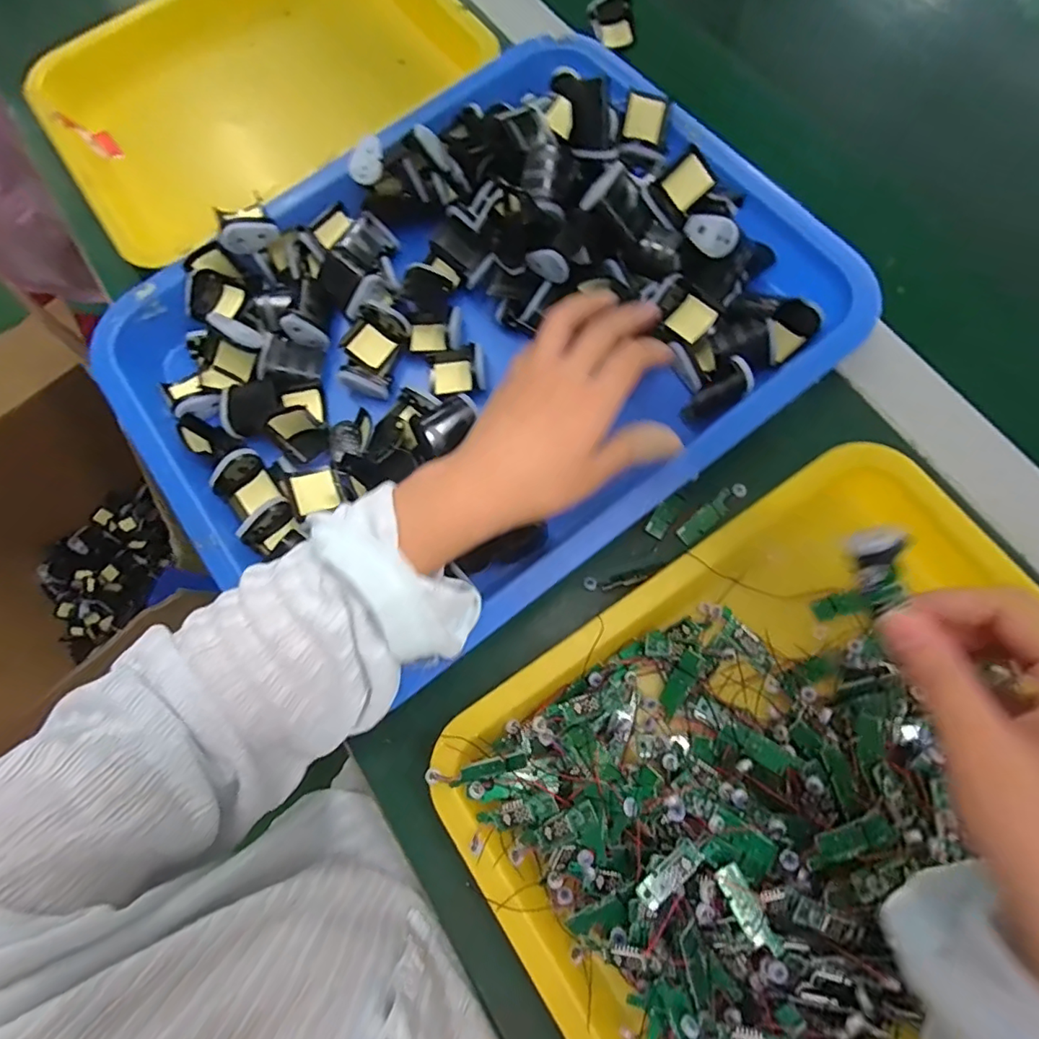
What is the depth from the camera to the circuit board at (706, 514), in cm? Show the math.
Edges: (680, 541), (731, 495)
Actual size parallel to the image plane ≈ 4.4 cm
Apparent size = sqrt((731 - 680)^2 + (541 - 495)^2) = 69 px
Focal length ≈ 540 px
Distance from the camera = focal length * actual size / apparent size = 540 * 4.4 / 69 = 34.4 cm
